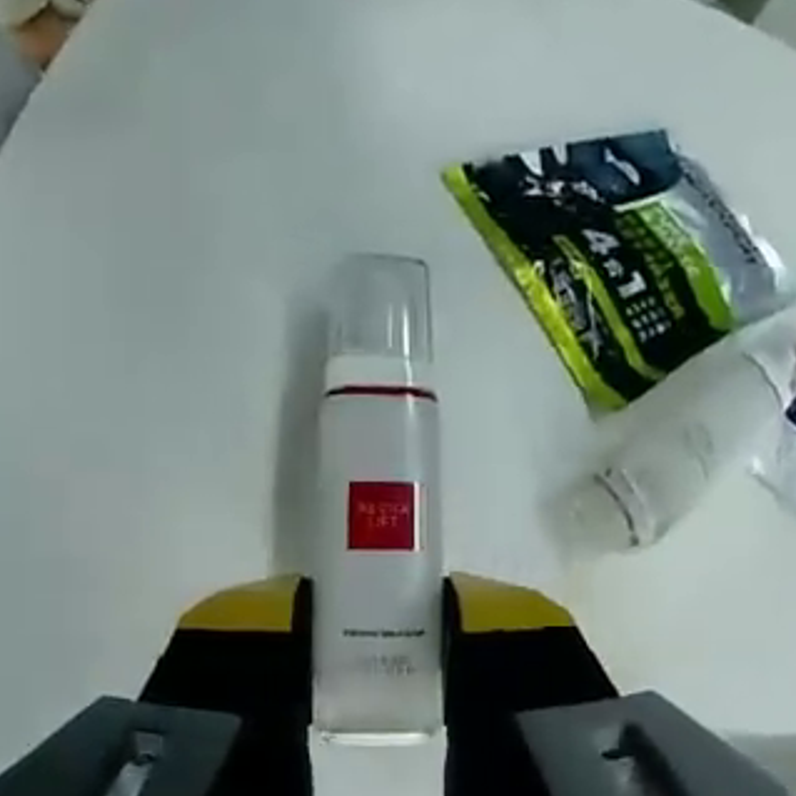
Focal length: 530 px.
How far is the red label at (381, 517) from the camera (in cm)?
11.7
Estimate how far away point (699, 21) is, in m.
0.397
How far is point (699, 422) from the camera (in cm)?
13.8
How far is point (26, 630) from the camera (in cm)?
11.0
